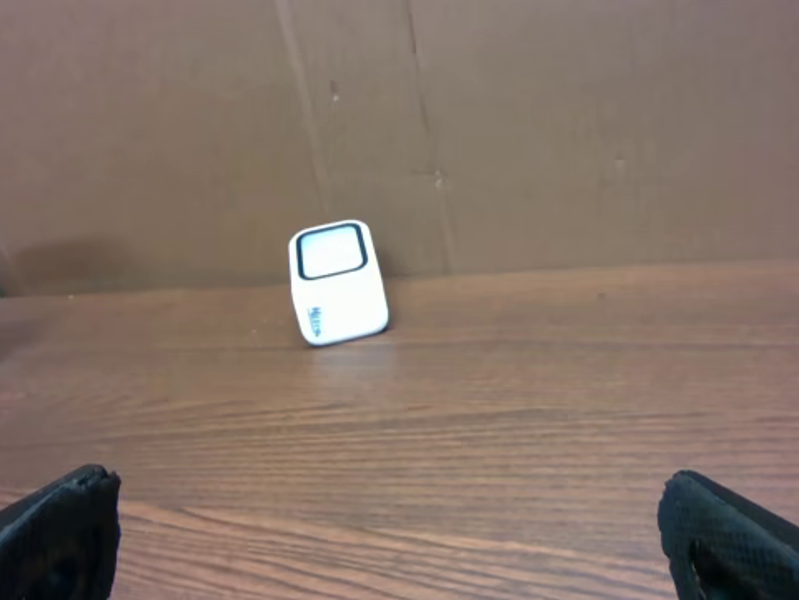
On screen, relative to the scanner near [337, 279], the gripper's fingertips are lower.
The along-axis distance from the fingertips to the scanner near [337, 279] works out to 42.2 cm.
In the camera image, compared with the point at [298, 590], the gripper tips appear higher.
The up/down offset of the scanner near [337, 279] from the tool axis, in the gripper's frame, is 13.5 cm down.
